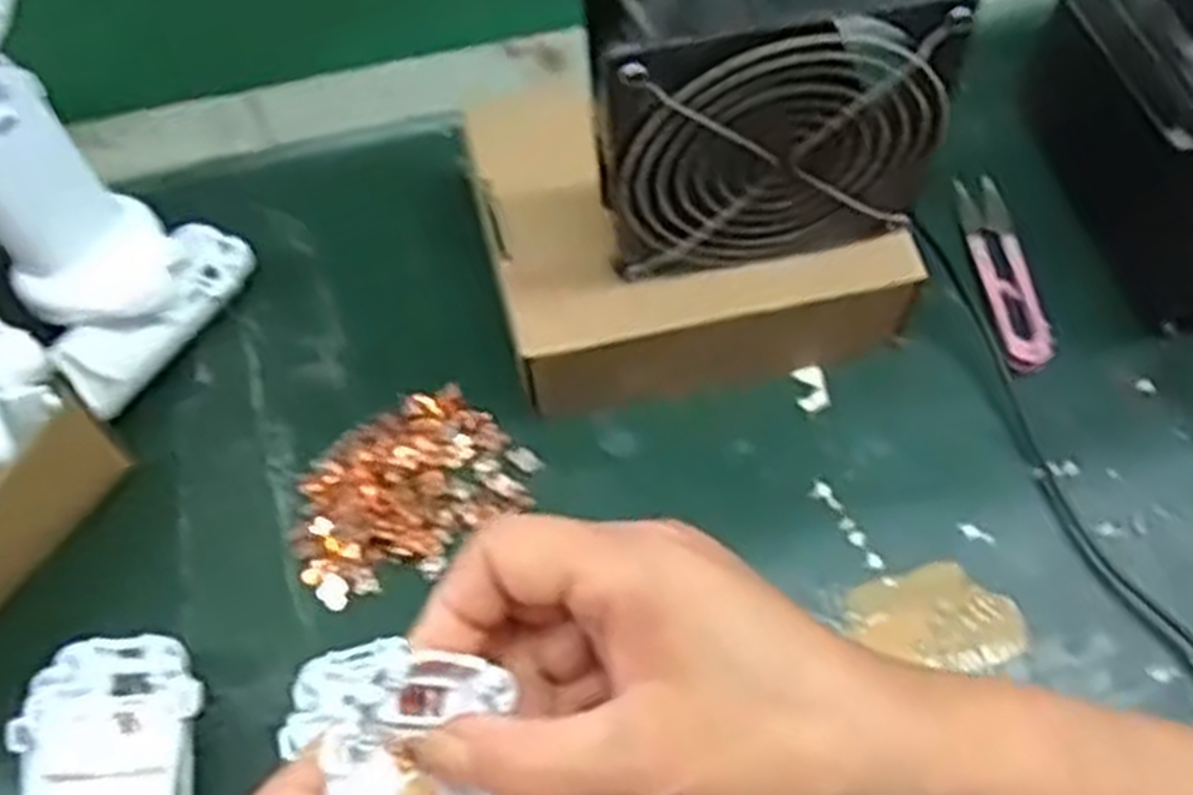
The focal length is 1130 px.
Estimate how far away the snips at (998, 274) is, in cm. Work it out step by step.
Endpoints: (969, 183), (1038, 371)
True span ~ 9.0 cm
Apparent span = sqrt((1038 - 969)**2 + (371 - 183)**2) = 200 px
Distance from the camera = focal length * true span / apparent span = 1130 * 9.0 / 200 = 50.9 cm
